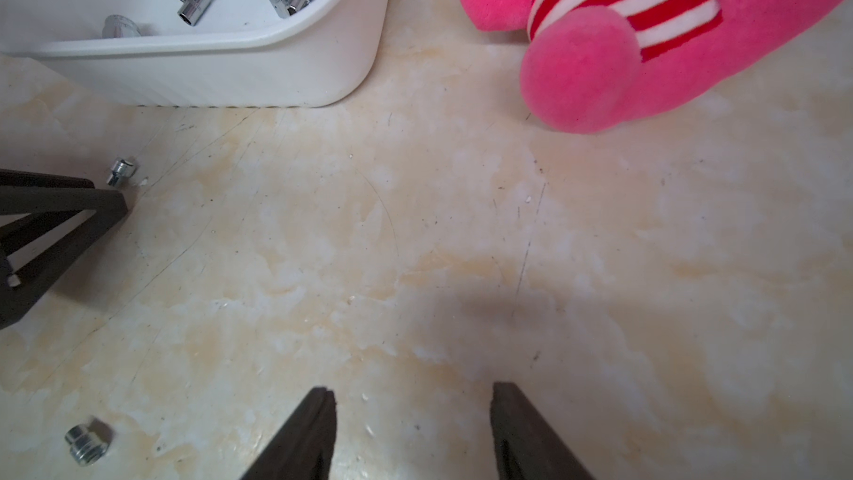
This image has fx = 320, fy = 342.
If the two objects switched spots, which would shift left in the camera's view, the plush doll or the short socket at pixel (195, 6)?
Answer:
the plush doll
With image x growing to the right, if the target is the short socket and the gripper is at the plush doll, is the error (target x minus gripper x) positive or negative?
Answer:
negative
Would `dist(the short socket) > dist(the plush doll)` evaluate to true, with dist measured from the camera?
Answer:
yes
